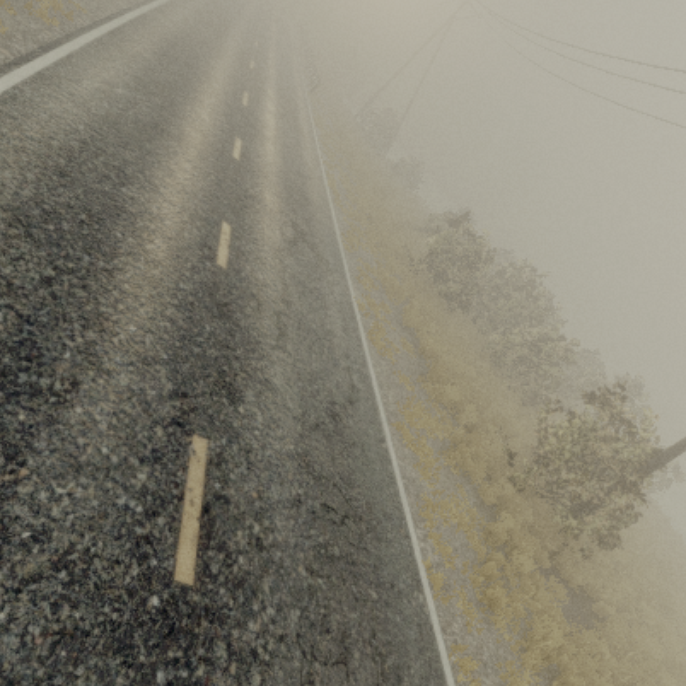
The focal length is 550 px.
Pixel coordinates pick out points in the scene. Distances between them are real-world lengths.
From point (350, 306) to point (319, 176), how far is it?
922 centimetres

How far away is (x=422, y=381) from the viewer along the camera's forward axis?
44.4ft

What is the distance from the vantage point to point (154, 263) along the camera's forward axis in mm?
8029

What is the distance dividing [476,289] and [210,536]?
57.3 ft

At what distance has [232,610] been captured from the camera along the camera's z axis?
4.74 metres

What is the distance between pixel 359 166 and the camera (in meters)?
27.3

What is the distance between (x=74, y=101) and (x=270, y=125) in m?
10.6

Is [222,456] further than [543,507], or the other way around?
[543,507]

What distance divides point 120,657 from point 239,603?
1175 mm

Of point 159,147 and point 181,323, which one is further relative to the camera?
point 159,147

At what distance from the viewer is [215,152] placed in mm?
13440

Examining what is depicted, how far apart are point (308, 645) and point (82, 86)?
10358 mm

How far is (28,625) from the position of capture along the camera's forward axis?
3673mm

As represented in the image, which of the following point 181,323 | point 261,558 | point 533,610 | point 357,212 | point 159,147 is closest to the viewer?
point 261,558

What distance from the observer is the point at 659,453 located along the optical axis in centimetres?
1170

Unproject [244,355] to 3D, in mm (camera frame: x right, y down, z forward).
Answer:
(-1341, 208, 7936)

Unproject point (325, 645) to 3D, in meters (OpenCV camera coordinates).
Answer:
(-0.17, 2.96, 5.14)

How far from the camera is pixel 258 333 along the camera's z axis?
8.69 meters

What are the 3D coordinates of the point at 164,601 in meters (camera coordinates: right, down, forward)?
(-1.40, 2.08, 4.39)

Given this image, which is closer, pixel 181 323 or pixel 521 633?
pixel 181 323

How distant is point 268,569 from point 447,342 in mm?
13189

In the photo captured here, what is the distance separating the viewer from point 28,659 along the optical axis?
11.6ft

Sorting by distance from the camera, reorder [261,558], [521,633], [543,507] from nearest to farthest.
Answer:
[261,558] → [521,633] → [543,507]
